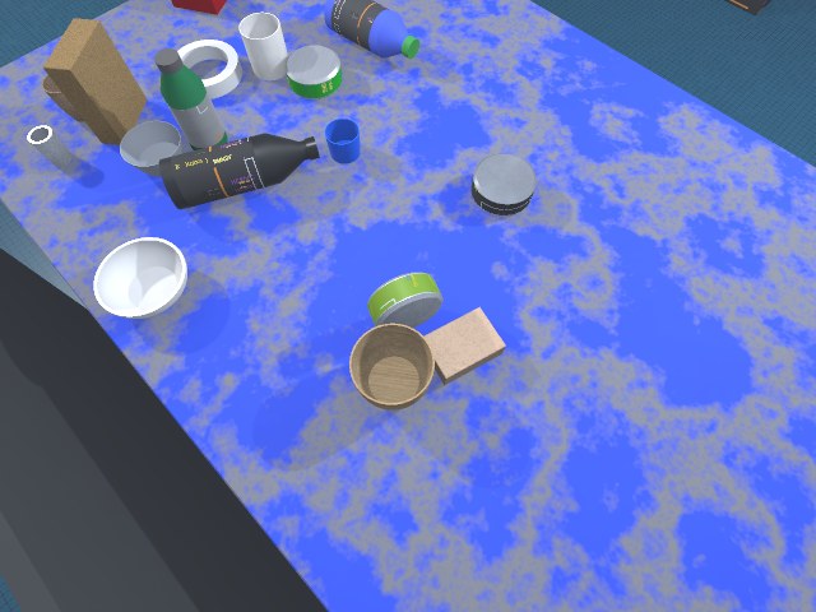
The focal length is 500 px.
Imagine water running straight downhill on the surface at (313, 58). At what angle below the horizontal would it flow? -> approx. 0°
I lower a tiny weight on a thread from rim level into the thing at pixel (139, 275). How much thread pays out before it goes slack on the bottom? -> approx. 0.033 m
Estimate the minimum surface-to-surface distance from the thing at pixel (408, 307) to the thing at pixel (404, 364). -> approx. 0.007 m
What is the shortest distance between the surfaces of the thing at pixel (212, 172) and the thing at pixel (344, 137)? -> approx. 0.016 m
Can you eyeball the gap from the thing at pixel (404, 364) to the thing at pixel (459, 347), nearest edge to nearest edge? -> approx. 0.008 m
